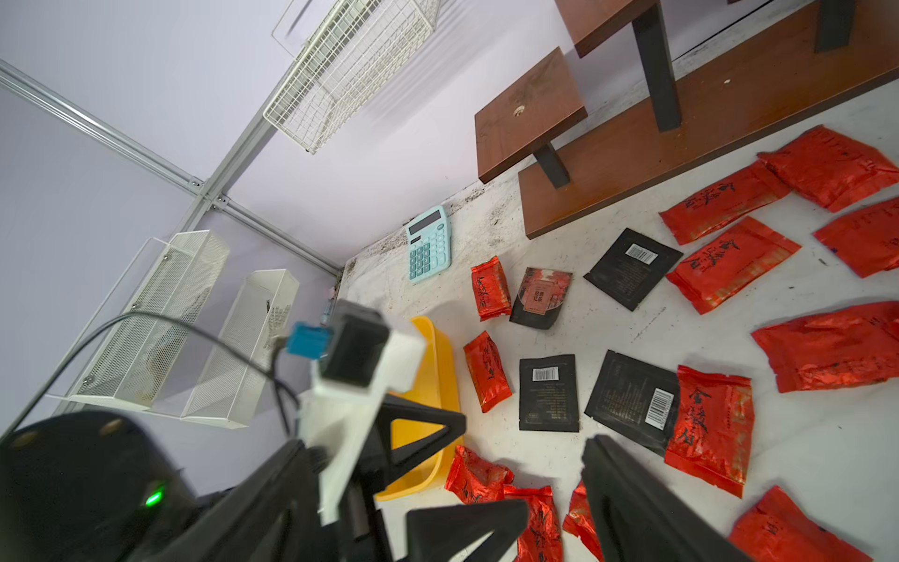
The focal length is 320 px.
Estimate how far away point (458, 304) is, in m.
0.596
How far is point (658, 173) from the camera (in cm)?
42.7
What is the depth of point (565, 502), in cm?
34.9
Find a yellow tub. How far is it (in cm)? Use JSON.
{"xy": [438, 352], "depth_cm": 49.4}
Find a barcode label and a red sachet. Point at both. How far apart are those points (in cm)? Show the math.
Barcode label: pixel (660, 406), depth ~ 32.7 cm
Red sachet: pixel (750, 248), depth ~ 33.0 cm
Difference across the image ~ 18.1 cm
Depth difference = 33.0 - 32.7 = 0.3 cm
Total distance = sqrt(difference across the image**2 + depth difference**2) = sqrt(18.1**2 + 0.3**2) = 18.1 cm
